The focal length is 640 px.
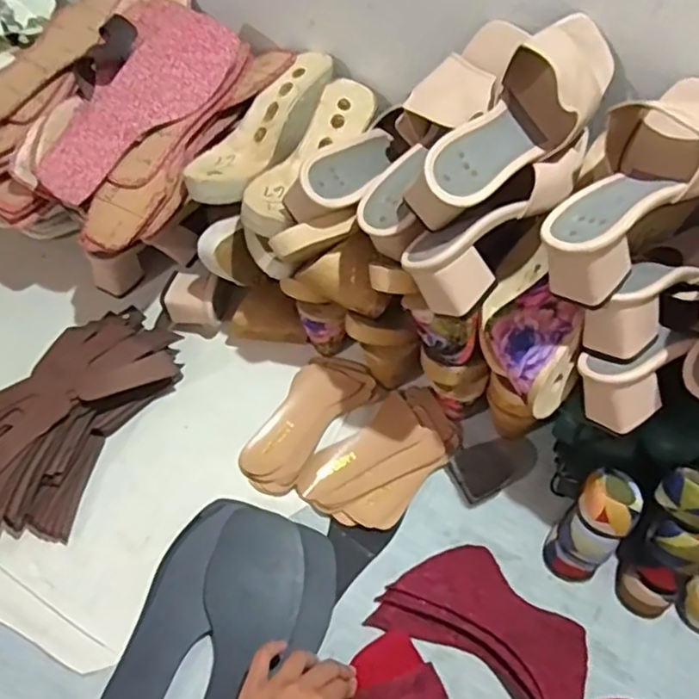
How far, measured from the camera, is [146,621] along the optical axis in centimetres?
59.5

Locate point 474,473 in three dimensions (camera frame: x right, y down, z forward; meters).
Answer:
(0.133, 0.132, 0.682)

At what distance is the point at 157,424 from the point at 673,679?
576mm

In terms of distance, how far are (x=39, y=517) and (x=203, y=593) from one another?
18.1 cm

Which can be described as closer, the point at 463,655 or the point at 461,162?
the point at 461,162

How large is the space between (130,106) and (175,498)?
16.41 inches

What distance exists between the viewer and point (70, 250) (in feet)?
2.89

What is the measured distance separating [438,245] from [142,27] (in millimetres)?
447

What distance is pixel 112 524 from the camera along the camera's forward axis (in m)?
0.65

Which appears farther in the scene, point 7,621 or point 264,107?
point 264,107

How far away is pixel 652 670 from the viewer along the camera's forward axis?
0.60 metres

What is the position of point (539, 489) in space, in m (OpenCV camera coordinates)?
(0.205, 0.151, 0.695)

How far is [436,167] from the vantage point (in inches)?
19.14

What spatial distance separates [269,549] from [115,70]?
1.748 feet

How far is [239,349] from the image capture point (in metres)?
0.78

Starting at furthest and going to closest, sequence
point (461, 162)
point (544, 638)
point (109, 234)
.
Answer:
1. point (109, 234)
2. point (544, 638)
3. point (461, 162)

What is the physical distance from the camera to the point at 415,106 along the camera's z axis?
1.893ft

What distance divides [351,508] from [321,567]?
0.218 feet

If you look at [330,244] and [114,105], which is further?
[114,105]

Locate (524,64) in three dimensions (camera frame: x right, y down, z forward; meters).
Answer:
(0.144, -0.234, 0.529)

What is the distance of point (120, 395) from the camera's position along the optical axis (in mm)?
685

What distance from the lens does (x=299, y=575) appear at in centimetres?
63.2

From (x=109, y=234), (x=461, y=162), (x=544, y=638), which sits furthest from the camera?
(x=109, y=234)
